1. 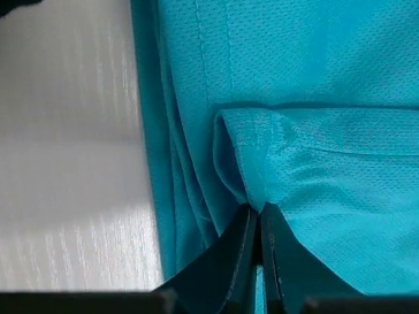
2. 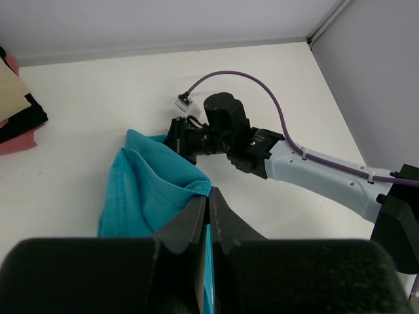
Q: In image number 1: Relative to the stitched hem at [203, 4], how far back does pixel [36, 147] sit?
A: 2 cm
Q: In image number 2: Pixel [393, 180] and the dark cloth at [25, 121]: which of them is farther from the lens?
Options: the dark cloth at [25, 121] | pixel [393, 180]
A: the dark cloth at [25, 121]
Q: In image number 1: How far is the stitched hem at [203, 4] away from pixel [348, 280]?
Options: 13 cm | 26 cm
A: 13 cm
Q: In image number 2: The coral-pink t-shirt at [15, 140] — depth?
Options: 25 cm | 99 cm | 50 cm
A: 50 cm
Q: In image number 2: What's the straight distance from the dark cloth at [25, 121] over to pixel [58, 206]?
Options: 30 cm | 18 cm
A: 18 cm
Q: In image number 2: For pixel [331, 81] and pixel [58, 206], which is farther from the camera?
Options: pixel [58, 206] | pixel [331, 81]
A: pixel [331, 81]
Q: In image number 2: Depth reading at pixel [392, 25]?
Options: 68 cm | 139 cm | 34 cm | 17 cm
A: 68 cm
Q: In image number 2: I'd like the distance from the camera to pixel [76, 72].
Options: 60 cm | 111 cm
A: 60 cm
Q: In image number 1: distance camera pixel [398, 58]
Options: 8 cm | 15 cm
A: 15 cm
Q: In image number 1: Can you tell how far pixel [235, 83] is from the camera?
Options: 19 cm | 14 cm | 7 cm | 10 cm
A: 14 cm
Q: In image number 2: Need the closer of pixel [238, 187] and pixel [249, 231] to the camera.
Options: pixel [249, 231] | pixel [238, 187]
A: pixel [249, 231]
